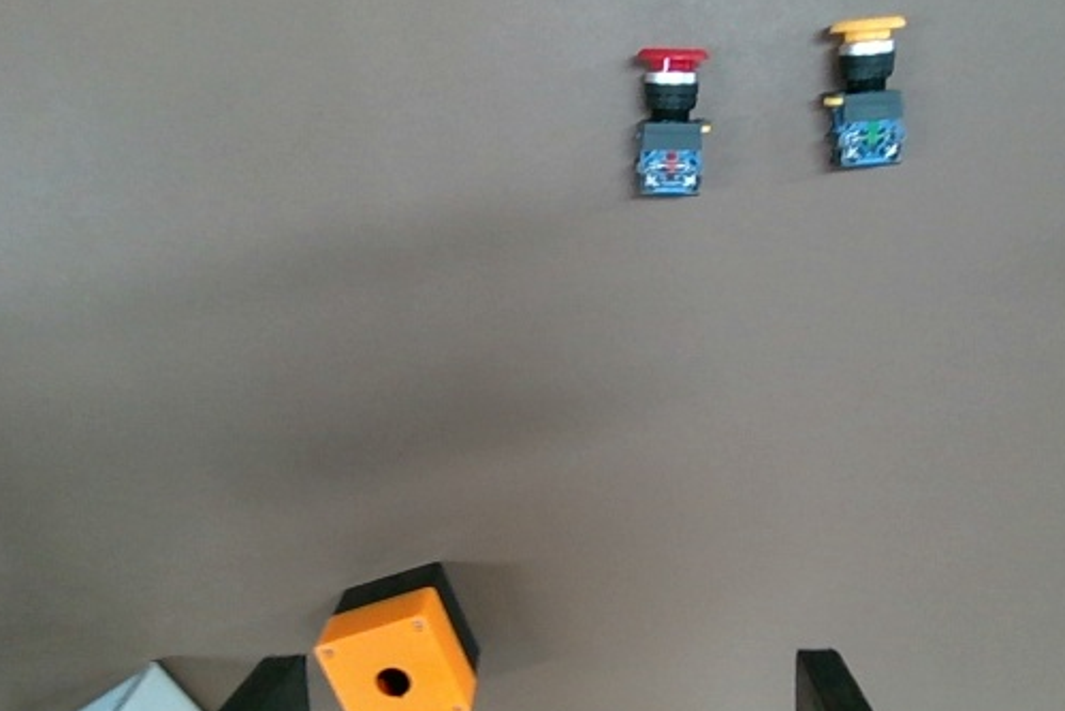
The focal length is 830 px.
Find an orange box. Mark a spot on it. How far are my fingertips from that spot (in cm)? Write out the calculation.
Where the fingertips would meet: pixel (552, 667), depth ≈ 16.4 cm
Orange box: pixel (395, 645), depth ≈ 49.2 cm
Ahead = object depth - fingertip depth = 49.2 - 16.4 = 32.8 cm
Right of the fingertips ≈ -11.5 cm
Down from the fingertips ≈ 10.7 cm
Total distance = √(ahead² + right² + down²) = √(32.8² + (-11.5)² + 10.7²) = 36.4 cm
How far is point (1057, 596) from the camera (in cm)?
57.1
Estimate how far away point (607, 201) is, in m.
0.482
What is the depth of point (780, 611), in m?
0.568
